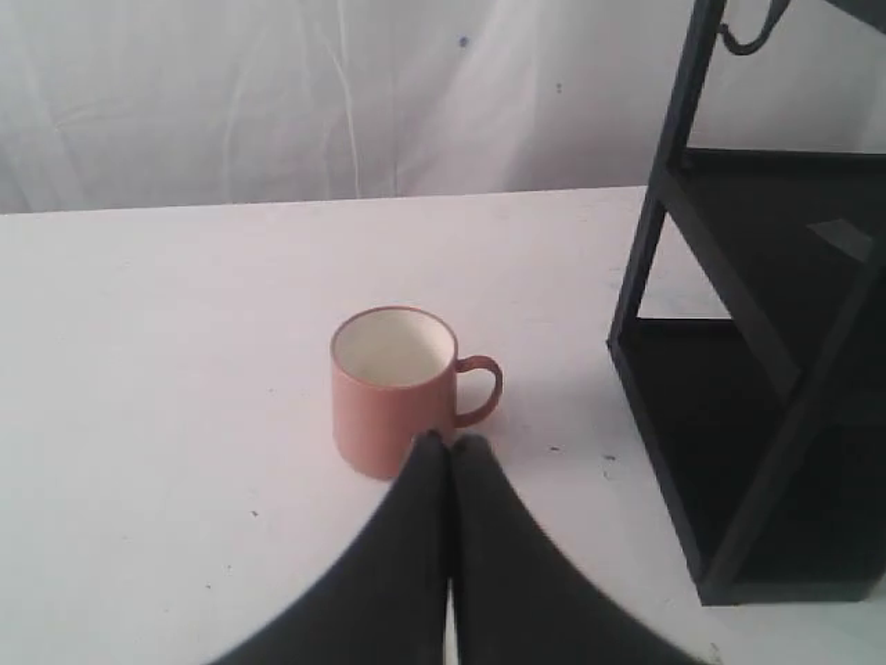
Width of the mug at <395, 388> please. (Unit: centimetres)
about 10.2 centimetres
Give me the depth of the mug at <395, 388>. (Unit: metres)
about 0.401 metres
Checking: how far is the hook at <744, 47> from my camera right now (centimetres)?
about 35.4 centimetres
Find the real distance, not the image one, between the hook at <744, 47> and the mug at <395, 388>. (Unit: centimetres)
about 26.2 centimetres
